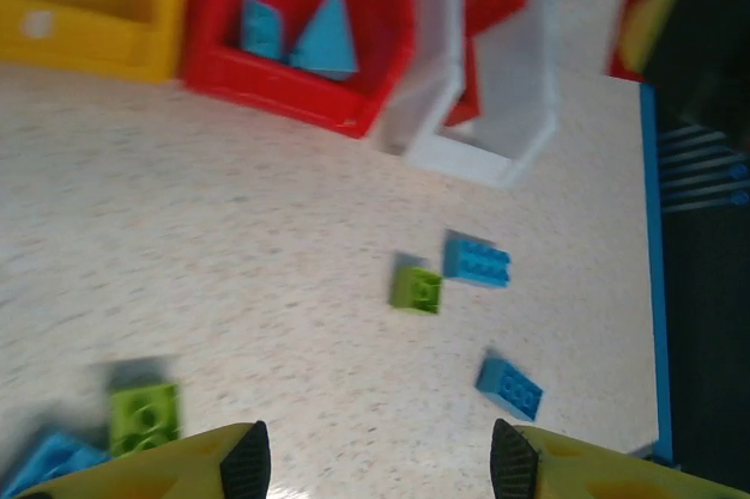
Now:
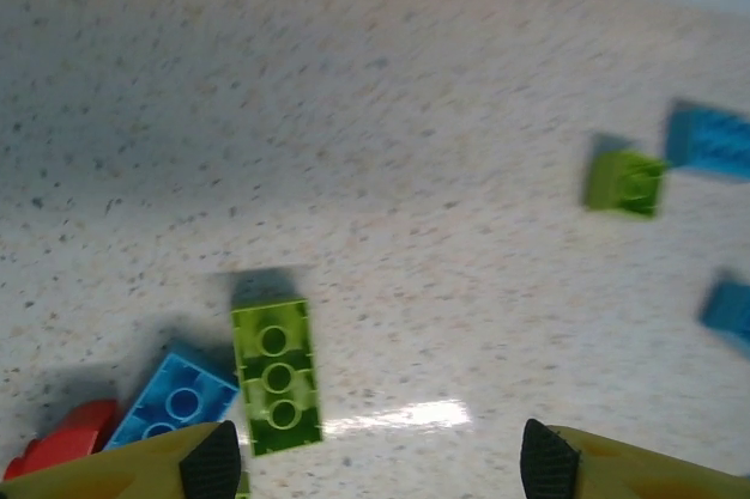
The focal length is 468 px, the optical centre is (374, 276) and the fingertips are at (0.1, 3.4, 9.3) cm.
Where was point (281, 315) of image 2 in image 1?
[153, 397]
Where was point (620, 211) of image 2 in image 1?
[415, 309]
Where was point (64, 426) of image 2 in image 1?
out of view
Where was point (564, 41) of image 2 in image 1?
[373, 189]
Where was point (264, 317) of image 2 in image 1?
[138, 400]
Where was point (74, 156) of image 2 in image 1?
out of view
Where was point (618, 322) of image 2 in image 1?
[420, 391]
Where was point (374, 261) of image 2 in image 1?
[231, 350]
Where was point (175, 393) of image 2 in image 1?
[49, 473]
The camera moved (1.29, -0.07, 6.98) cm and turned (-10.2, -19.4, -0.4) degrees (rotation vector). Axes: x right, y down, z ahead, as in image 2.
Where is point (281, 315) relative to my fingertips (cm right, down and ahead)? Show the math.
Match in image 1: (153, 397)
Lens distortion: small
Without the rotation = (153, 397) rotated by (10.2, 19.4, 0.4) degrees = (329, 303)
Disparity in x = 329 - 281 = 48 px
Pixels from centre = 329 - 374 = -45 px
Depth = (focal length * move right - pixels from centre * move ahead) / disparity = (468 * 1.29 - (-45) * 6.98) / 48 = (603.72 - (-314.1)) / 48 = 917.82 / 48 = 19.1 cm
Right of the camera = (x - centre x) * depth / focal length = (281 - 374) * 19.1 / 468 = -3.8 cm
Down from the camera = (y - centre y) * depth / focal length = (315 - 276) * 19.1 / 468 = 1.6 cm
Offset = (right, down, depth) - fingertips = (-3.8, 1.6, 19.1) - (0.1, 3.4, 9.3) = (-3.9, -1.8, 9.8) cm
Would the fingertips close on that exact spot? no
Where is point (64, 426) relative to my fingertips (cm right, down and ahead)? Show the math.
Match in image 1: out of view, so can't triangulate
Depth: about 17.4 cm
Right of the camera: about -11.7 cm
Down from the camera: about 5.7 cm
Offset = (right, down, depth) - fingertips = (-11.7, 5.7, 17.4) - (0.1, 3.4, 9.3) = (-11.8, 2.3, 8.1) cm
Would the fingertips close on that exact spot? no
